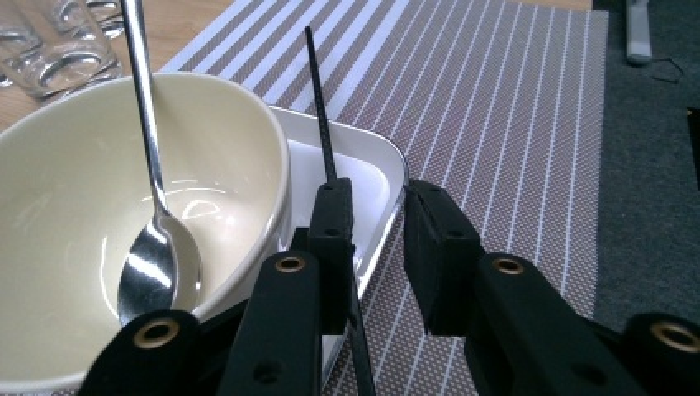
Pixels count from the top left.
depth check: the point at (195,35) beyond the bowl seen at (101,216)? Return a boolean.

true

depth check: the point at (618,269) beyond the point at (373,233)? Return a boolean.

true

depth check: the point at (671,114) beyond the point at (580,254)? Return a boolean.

true

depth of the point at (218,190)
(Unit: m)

Somewhere near 0.180 meters.

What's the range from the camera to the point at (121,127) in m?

0.158 meters or so.

